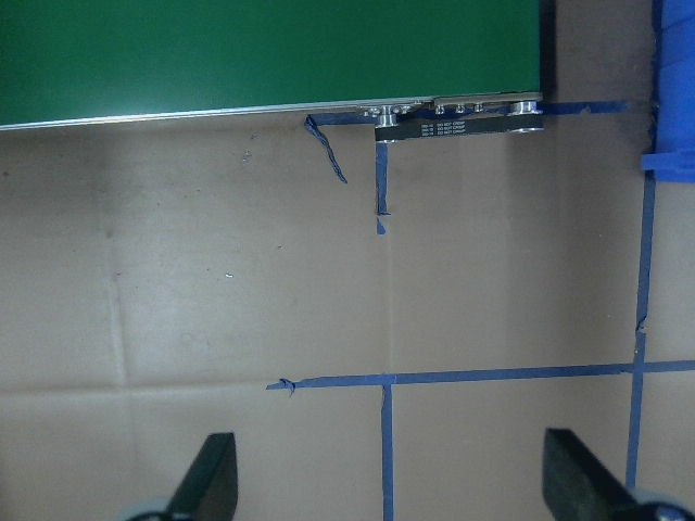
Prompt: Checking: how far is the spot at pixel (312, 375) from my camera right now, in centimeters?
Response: 47.5 cm.

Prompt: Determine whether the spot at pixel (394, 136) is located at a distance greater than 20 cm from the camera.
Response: yes

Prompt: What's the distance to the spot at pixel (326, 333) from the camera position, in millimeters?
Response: Roughly 468 mm from the viewpoint.

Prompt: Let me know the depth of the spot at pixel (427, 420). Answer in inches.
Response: It's about 19.0 in away.

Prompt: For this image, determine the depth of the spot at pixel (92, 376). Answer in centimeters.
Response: Looks like 47.3 cm.

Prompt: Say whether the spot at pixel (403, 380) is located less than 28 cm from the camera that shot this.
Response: no

